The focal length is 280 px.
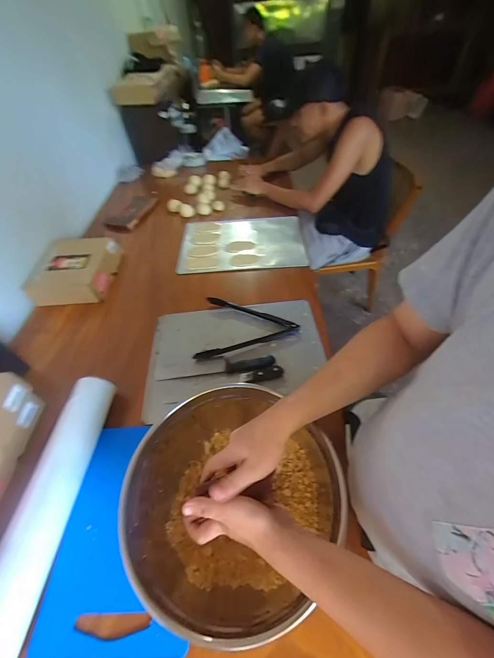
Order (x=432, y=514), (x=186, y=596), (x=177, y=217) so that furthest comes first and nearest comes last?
(x=177, y=217), (x=186, y=596), (x=432, y=514)

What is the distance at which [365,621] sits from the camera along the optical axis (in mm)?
249

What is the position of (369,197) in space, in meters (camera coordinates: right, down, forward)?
(0.574, -0.616, 1.287)

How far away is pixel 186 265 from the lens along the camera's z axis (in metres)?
0.98

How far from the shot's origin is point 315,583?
27.4 centimetres

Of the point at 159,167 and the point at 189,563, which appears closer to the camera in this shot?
the point at 189,563

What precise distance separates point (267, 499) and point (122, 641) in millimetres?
286

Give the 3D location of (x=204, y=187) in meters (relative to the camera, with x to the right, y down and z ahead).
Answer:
(-0.216, -0.721, 1.405)

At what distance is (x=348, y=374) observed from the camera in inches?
14.73

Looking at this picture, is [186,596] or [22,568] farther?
[22,568]

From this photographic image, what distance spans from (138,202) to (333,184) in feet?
3.13

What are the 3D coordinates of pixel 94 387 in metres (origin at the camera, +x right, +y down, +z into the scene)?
(-0.337, 0.130, 0.607)

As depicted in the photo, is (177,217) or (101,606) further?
(177,217)

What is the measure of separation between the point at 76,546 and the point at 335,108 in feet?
5.39

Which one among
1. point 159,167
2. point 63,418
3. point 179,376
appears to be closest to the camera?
point 63,418

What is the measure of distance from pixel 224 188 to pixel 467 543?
1.55 metres

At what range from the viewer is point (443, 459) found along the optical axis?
24.4cm

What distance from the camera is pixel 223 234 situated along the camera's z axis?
3.707 feet

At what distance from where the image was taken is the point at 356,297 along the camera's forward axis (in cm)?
190.2

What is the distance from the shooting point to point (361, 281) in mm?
1943

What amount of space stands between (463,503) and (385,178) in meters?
1.45

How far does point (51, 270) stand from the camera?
88.5 centimetres

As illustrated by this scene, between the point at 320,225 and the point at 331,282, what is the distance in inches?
25.24
